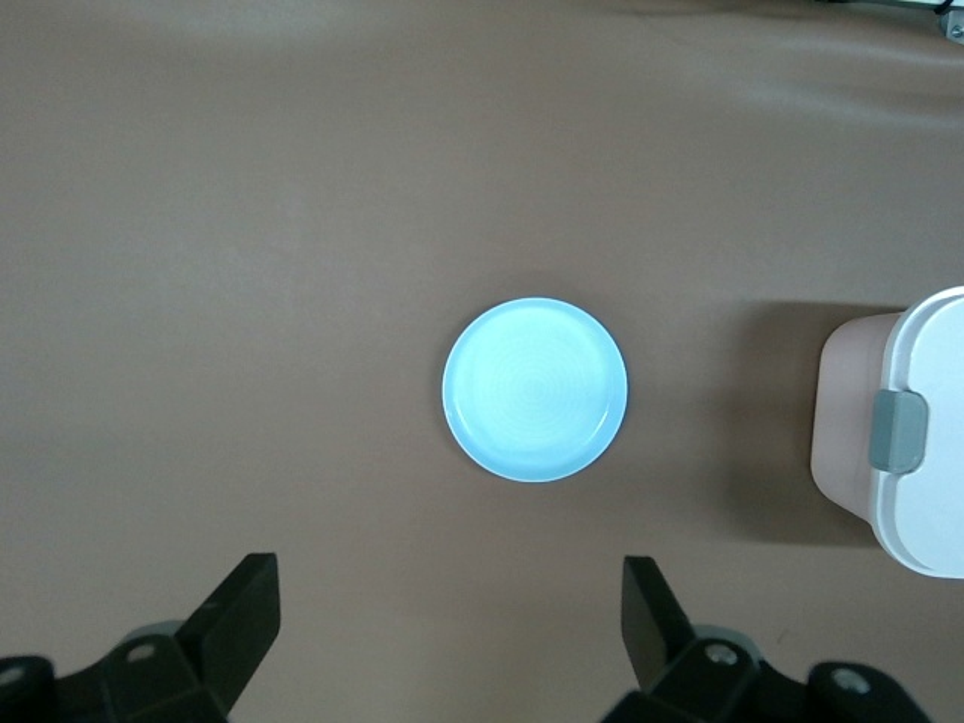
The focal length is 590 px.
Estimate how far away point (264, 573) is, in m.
0.143
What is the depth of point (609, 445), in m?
0.592
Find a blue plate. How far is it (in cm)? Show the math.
Location: (533, 380)
Edge pixels: (443, 390), (627, 390)
Apparent span = 627 - 443 = 184 px
Real span ≈ 18.6 cm
Distance = focal length × real span / apparent span = 590 × 18.6 / 184 = 59.6 cm
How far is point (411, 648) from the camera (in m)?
0.616
